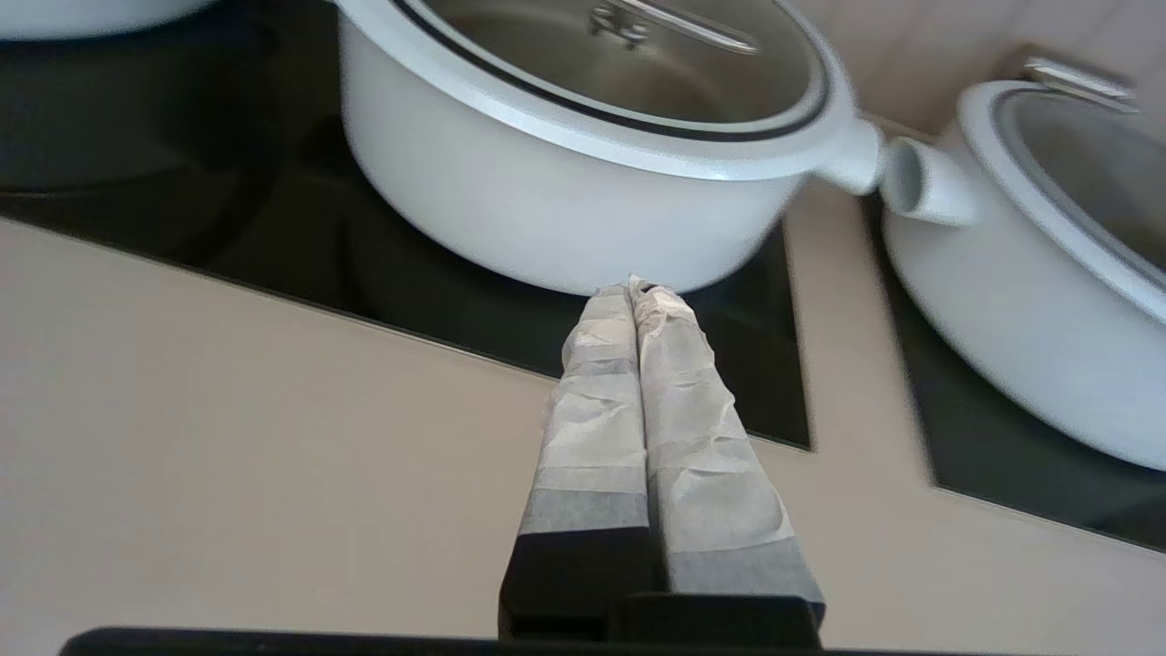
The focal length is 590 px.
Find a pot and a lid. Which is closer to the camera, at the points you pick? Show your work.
Pot: pixel (593, 138), depth: about 25.4 cm
Lid: pixel (1087, 148), depth: about 45.5 cm
Compare the depths: 25.4 < 45.5
Answer: pot
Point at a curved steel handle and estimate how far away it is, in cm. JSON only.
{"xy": [698, 28], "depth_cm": 44.7}
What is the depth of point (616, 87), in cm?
47.1
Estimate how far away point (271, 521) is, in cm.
24.5
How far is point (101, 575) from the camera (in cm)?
21.9
